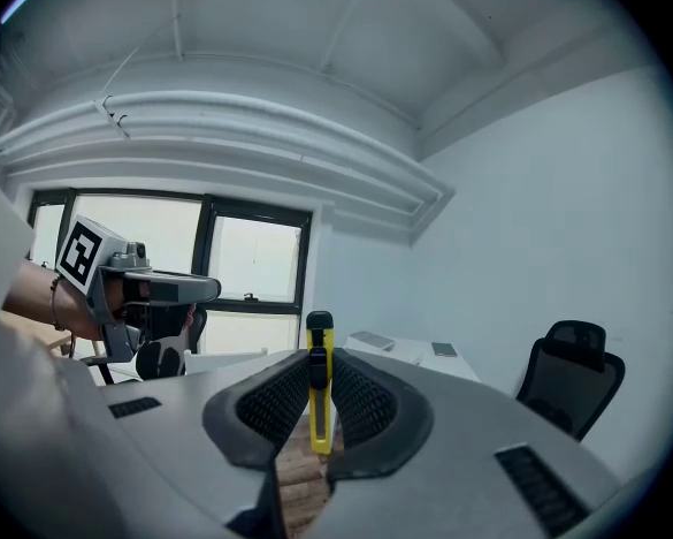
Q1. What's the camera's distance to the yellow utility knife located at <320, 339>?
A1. 11.0 cm

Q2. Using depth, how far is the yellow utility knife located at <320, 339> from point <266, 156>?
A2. 137.0 cm

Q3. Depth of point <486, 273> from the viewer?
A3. 105.6 cm

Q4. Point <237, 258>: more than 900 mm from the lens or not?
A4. yes

